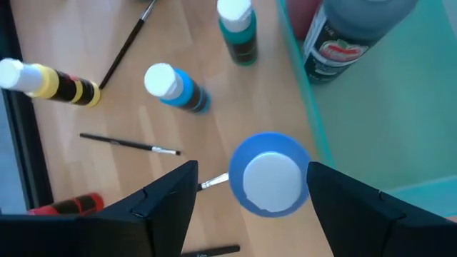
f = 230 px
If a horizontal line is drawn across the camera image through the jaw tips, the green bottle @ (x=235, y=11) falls above it.
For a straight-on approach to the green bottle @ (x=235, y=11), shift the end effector 0.01 m left and 0.08 m up.
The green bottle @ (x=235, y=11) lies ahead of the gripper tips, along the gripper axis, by 0.10 m.
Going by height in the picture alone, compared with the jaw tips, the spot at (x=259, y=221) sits lower.
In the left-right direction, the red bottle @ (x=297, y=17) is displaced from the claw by 0.05 m right.
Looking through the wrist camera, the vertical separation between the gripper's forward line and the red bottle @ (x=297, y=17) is 0.08 m up.
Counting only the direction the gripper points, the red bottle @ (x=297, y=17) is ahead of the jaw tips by 0.15 m.
